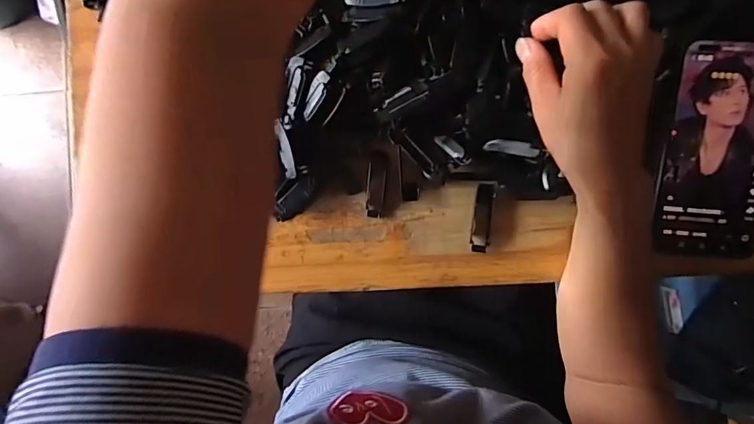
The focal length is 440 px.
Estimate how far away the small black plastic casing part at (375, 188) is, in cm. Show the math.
Edge pixels: (378, 151), (373, 217)
Physical size ≈ 5.6 cm
Size in pixels = √((378 − 373)² + (217 − 151)²) = 66 px
Distance from the camera = focal length × physical size / size in pixels = 440 × 5.6 / 66 = 37.3 cm
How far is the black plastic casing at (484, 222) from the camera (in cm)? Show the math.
Edge pixels: (486, 183), (478, 252)
Physical size ≈ 5.8 cm
Size in pixels = √((486 − 478)² + (252 − 183)²) = 69 px
Distance from the camera = focal length × physical size / size in pixels = 440 × 5.8 / 69 = 37.0 cm
